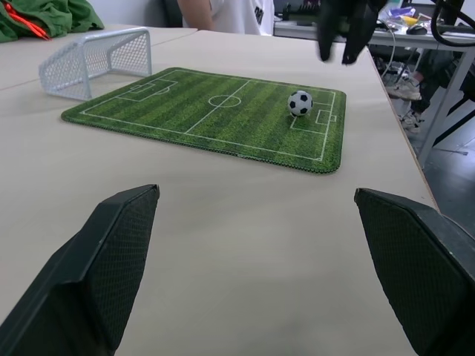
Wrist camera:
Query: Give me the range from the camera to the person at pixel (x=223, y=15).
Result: I'd say 101.7cm.
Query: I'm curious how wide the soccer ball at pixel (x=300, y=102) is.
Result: That'd be about 2.1cm.
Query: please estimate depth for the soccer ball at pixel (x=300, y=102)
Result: Depth: 25.5cm.
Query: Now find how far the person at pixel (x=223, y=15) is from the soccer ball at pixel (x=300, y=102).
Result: That's roughly 92.3cm.
